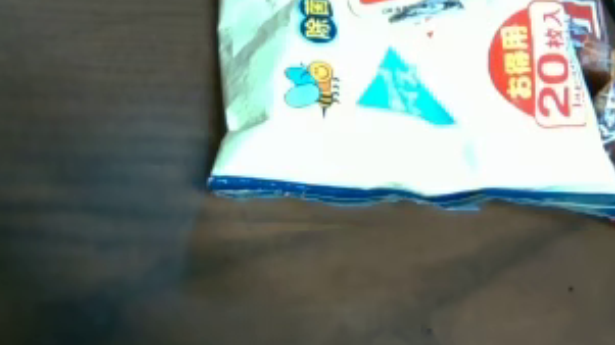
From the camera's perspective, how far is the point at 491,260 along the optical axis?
0.226 meters

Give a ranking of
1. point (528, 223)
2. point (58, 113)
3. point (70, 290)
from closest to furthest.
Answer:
point (70, 290)
point (58, 113)
point (528, 223)

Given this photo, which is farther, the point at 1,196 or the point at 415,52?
the point at 415,52

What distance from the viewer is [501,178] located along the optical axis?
202 millimetres

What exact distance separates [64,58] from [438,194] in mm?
119

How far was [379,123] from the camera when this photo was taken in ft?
0.633

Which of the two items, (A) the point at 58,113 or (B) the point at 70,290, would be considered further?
(A) the point at 58,113

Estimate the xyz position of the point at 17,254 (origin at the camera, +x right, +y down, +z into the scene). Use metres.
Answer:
(-0.076, 0.021, 0.166)

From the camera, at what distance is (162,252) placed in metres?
0.182

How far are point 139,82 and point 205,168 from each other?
3.4 cm

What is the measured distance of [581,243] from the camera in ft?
0.802

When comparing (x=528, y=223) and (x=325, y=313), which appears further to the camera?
(x=528, y=223)

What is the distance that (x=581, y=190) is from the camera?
0.211m

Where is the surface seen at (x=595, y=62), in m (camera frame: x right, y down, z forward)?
(0.099, -0.038, 0.245)

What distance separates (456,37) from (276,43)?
53 mm

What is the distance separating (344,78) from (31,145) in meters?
0.091

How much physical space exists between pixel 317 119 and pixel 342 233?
1.60 inches

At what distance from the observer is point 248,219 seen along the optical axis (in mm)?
197

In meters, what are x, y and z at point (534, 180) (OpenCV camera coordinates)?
(0.066, 0.003, 0.205)

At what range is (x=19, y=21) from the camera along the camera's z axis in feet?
0.648

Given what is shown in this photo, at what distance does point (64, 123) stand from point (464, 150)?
0.383 ft

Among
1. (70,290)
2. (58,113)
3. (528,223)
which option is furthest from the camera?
(528,223)

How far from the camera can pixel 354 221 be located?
8.34 inches
